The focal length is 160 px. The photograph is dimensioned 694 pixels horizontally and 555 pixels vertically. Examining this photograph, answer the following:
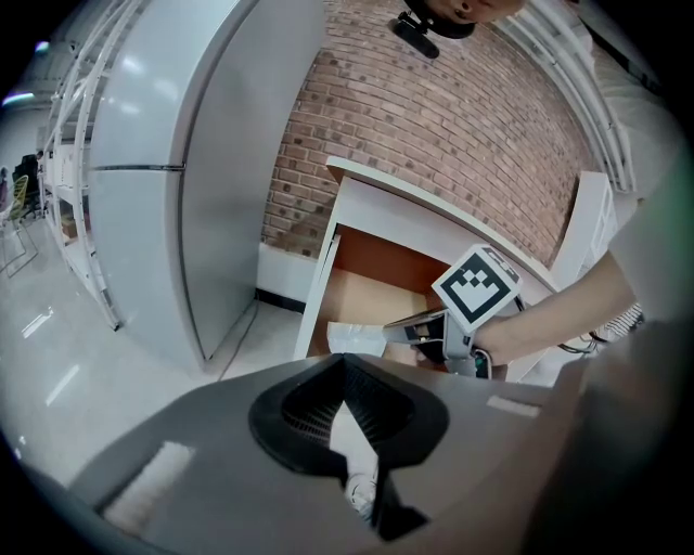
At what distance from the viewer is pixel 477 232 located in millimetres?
237

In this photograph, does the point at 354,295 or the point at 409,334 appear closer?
the point at 409,334

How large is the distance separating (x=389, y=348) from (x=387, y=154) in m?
0.814

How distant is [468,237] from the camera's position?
26.9cm

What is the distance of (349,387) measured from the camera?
0.095 meters

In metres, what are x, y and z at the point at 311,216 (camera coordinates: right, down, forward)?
(-0.167, -0.305, 0.798)

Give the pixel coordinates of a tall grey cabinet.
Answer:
(175, 196)

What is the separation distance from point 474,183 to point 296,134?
95.9 cm

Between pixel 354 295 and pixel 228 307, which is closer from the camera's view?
pixel 354 295

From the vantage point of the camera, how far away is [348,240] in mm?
335

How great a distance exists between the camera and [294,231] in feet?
2.726

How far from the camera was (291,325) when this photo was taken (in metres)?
0.880

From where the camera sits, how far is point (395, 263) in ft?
1.205

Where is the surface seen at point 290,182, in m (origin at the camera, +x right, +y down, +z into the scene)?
(-0.267, -0.460, 0.720)

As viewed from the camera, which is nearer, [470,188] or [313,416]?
[313,416]

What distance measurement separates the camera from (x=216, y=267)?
0.463 m

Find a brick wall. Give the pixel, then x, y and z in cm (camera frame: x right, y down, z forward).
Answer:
[434,142], at (44.5, -66.5, 62.0)

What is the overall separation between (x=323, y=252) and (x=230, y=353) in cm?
72.0

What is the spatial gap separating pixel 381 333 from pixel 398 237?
17.2 cm
